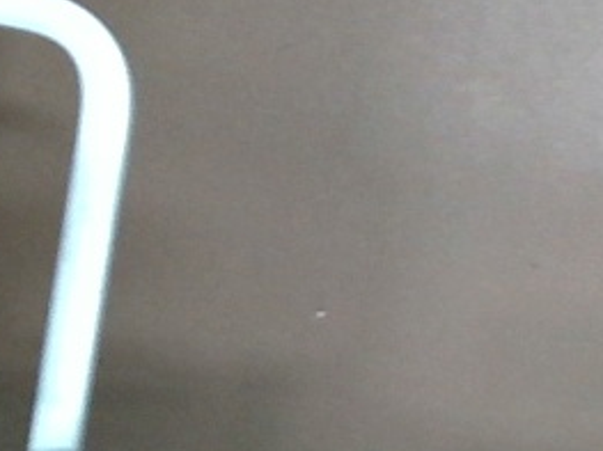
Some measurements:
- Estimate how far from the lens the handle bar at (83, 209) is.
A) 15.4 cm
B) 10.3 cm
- A
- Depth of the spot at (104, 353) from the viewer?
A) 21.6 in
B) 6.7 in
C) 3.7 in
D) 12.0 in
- D
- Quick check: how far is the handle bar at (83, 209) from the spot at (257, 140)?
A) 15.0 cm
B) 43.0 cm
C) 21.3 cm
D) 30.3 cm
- A
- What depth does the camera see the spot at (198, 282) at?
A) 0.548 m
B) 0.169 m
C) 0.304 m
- C
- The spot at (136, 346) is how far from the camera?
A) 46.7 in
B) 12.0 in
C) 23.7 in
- B
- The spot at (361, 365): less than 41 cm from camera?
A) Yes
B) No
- A
